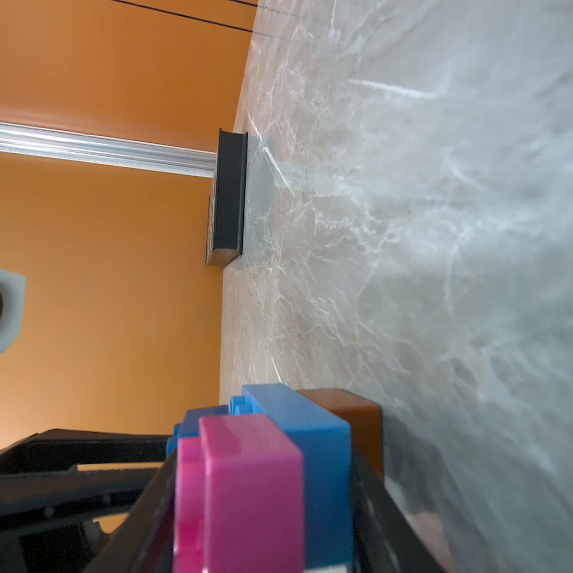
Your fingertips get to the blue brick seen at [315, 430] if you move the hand 1.2 cm to the right, 1.8 cm up and 0.5 cm back.
